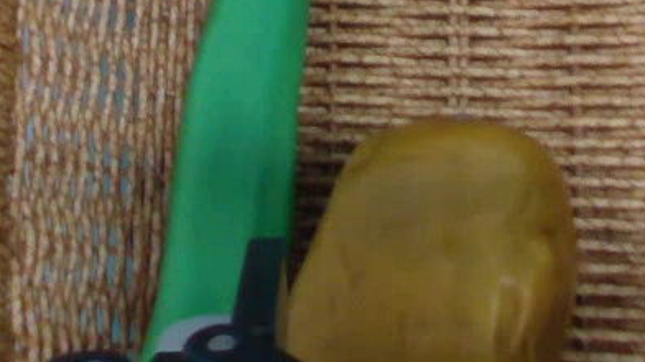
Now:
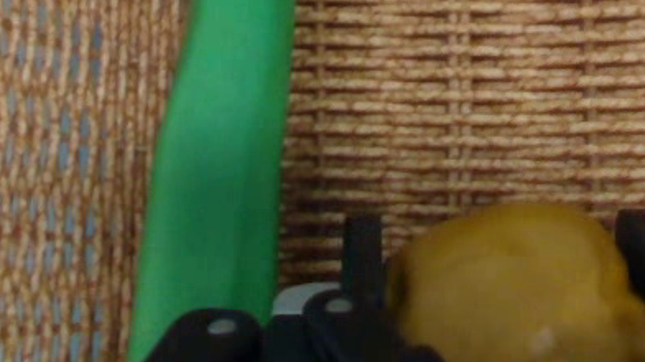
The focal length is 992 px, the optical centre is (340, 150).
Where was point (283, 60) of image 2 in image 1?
[300, 19]
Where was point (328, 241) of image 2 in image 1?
[336, 184]
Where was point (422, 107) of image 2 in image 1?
[424, 61]
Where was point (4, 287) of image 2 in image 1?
[51, 208]
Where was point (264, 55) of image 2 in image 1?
[285, 8]
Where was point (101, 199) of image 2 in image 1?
[134, 137]
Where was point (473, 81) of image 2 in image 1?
[470, 38]
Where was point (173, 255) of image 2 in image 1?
[204, 182]
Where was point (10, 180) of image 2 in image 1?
[57, 114]
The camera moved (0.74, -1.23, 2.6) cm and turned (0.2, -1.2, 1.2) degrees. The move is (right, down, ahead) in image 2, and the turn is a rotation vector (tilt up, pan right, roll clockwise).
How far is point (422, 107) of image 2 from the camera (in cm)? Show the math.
In image 1: (424, 61)
Lens distortion: small
Corrected for the turn = (424, 61) rotated by (-0.2, 1.2, -1.2) degrees = (443, 62)
Parallax in y = 62 - 107 = -45 px
Pixels from centre = 62 - 150 = -88 px
Depth = (focal length * move down - pixels from centre * move ahead) / parallax = (992 * (-1.23) - (-88) * 2.6) / (-45) = (-1220.16 - (-228.8)) / (-45) = -991.36 / (-45) = 22.0 cm
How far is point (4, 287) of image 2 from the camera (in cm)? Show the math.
In image 1: (51, 208)
Lens distortion: small
Corrected for the turn = (51, 208) rotated by (-0.2, 1.2, -1.2) degrees = (75, 217)
Parallax in x = 75 - 4 = 71 px
Pixels from centre = 75 - 340 = -265 px
Depth = (focal length * move right - pixels from centre * move ahead) / parallax = (992 * 0.74 - (-265) * 2.6) / 71 = (734.08 - (-689)) / 71 = 1423.08 / 71 = 20.0 cm
